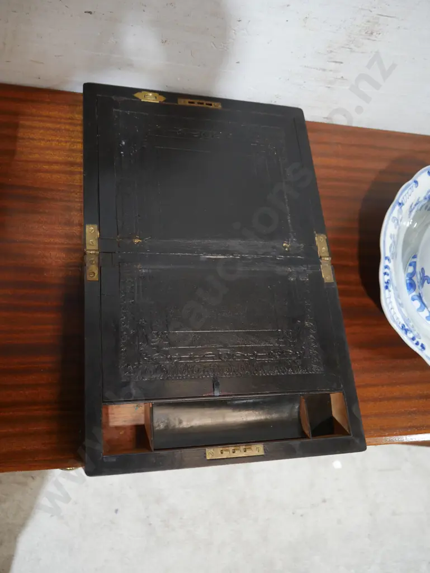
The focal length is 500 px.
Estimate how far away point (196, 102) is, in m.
0.708
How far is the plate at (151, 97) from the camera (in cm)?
69.0
